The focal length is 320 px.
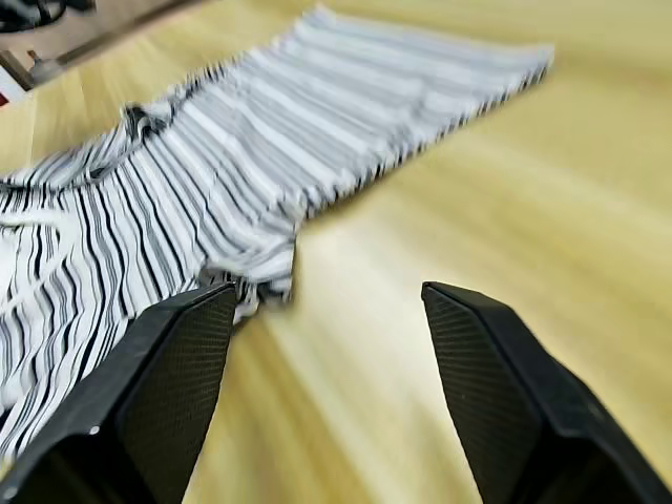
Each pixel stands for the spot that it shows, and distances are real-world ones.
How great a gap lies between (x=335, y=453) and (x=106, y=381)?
3.90 inches

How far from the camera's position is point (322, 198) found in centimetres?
21.4

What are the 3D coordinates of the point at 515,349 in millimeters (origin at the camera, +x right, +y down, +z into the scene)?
(34, 15, 60)

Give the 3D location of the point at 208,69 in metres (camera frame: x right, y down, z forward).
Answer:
(-0.176, -0.274, 0.438)

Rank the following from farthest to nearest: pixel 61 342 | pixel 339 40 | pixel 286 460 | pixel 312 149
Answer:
pixel 339 40 → pixel 312 149 → pixel 61 342 → pixel 286 460

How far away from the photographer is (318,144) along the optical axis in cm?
26.4

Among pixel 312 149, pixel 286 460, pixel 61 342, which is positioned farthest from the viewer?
pixel 312 149

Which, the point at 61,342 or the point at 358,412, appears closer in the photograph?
the point at 358,412

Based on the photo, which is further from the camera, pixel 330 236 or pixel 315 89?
pixel 315 89

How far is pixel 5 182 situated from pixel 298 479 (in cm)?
44.7

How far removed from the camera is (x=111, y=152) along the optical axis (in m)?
0.352

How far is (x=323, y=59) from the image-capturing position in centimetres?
36.5

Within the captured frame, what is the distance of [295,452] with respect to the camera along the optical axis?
132mm

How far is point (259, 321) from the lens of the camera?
0.573 feet

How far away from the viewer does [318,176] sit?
237 mm

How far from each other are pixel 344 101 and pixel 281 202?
0.451 feet

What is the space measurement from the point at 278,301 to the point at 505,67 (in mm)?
261

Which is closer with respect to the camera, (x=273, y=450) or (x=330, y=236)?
(x=273, y=450)

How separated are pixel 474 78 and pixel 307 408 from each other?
281mm

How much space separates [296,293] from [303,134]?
16.4 centimetres

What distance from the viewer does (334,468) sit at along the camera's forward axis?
0.125m

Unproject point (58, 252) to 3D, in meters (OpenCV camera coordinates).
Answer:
(-0.222, -0.013, 0.254)

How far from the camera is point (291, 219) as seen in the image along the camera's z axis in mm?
207
